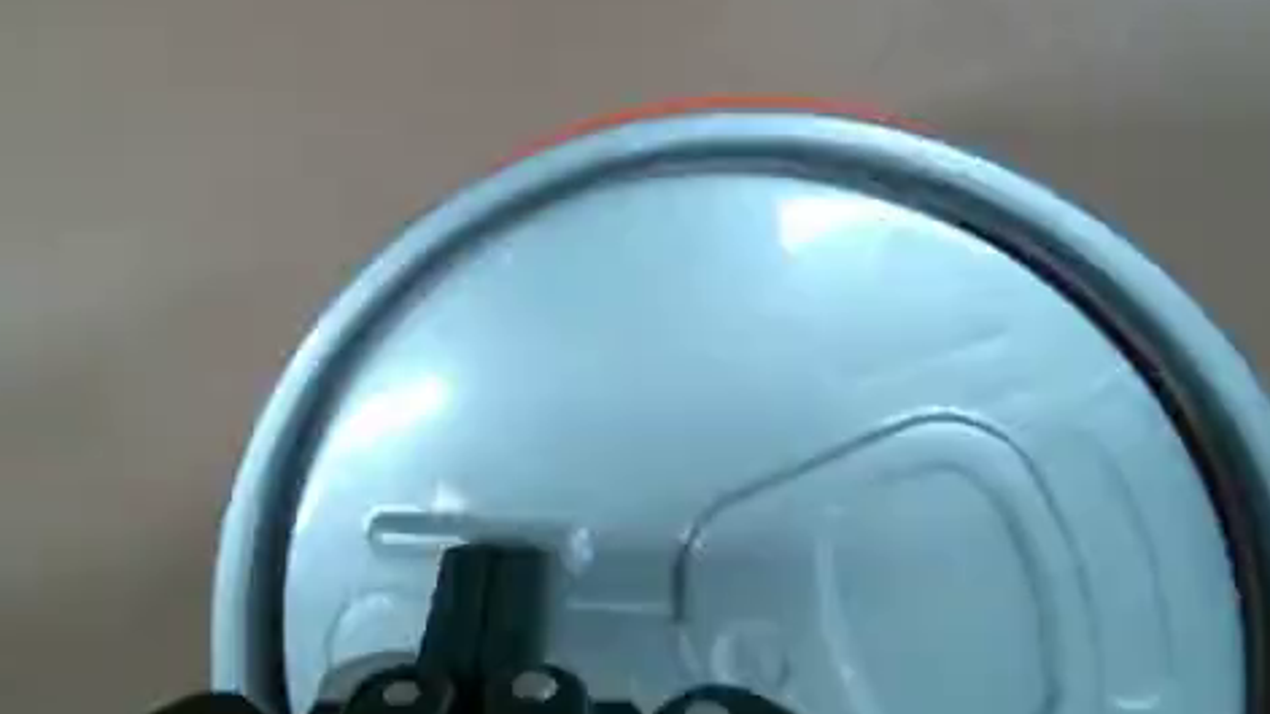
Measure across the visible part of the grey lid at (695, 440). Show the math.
Actual span ≈ 14.1 cm
Edge pixels: (294, 363), (1229, 544)
Span in the image = √((1229 - 294)² + (544 - 363)²) = 952 px
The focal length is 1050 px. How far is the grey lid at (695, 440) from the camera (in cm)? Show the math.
Depth = focal length × actual span / span in the image = 1050 × 14.1 / 952 = 15.6 cm
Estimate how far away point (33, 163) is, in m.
0.39
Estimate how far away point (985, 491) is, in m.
0.15
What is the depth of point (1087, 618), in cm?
15.0
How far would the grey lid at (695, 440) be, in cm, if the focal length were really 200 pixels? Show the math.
Depth = focal length × actual span / span in the image = 200 × 14.1 / 952 = 3.0 cm
